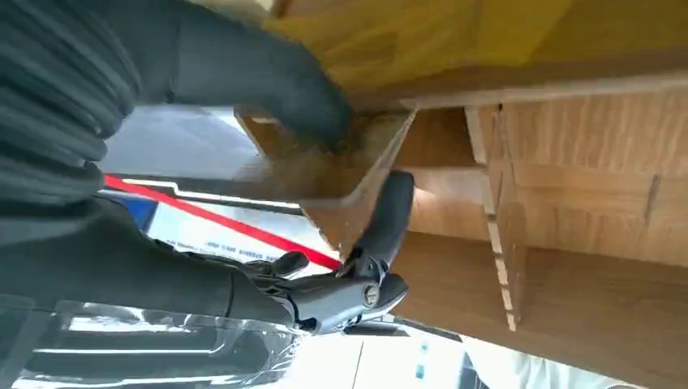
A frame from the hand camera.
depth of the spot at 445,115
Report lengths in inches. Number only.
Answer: 5.5
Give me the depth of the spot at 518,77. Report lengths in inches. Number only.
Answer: 3.7
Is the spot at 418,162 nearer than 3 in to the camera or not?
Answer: no
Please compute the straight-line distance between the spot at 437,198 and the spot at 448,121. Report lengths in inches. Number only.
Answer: 3.2
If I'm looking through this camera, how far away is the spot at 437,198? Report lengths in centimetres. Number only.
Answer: 21.2
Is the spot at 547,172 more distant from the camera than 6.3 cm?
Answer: yes
